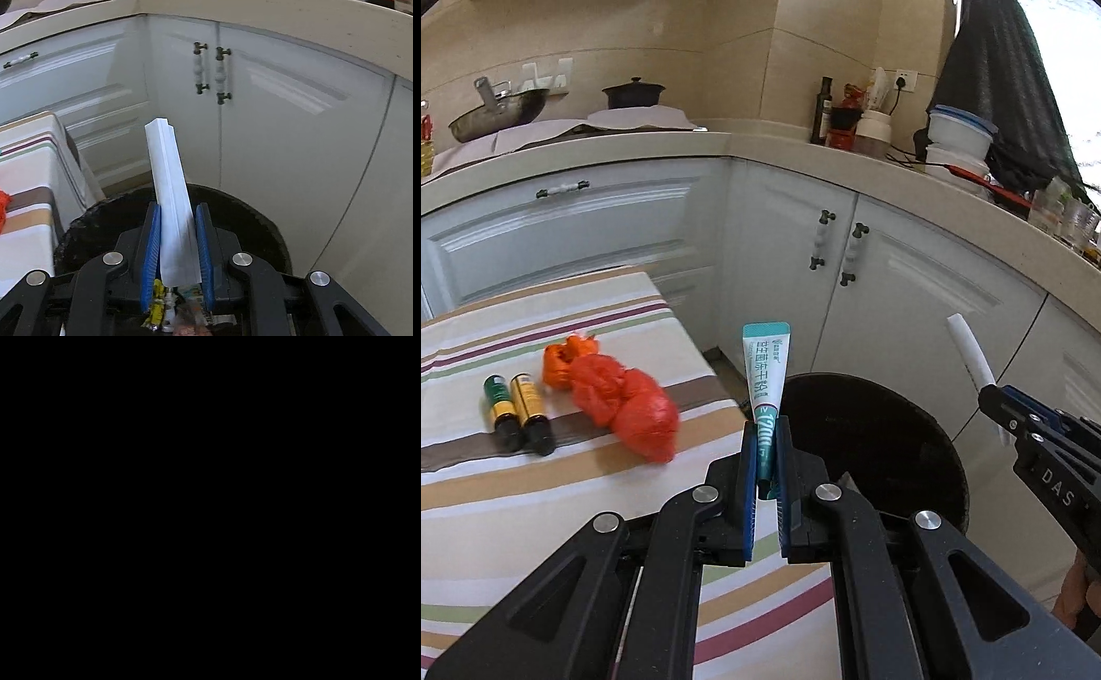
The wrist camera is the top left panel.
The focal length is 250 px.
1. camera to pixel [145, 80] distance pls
The depth is 82.0 centimeters.
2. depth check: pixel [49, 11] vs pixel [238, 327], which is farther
I think pixel [49, 11].
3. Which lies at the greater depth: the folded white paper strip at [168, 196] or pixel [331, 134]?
Probably pixel [331, 134].
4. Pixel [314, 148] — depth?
Approximately 35.4 centimeters.
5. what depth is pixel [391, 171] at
Around 24.7 centimeters.
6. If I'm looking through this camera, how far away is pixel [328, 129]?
31.9 centimeters, roughly.
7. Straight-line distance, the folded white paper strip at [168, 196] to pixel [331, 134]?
Best guess: 27.7 centimeters.
